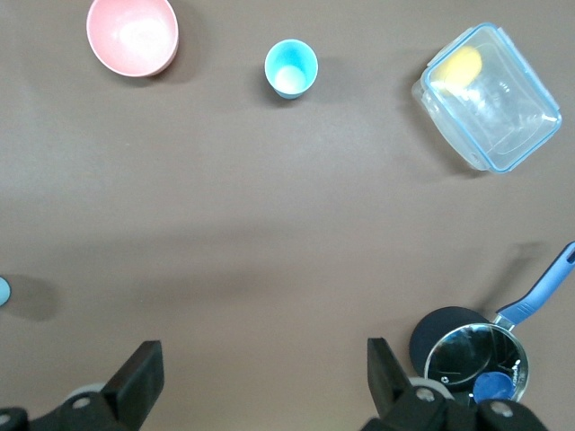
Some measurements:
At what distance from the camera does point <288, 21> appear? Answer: 56.7 centimeters
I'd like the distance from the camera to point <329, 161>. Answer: 59.6 centimeters
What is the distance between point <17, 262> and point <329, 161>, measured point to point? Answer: 57.7 centimeters
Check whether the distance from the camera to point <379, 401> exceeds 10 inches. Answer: no
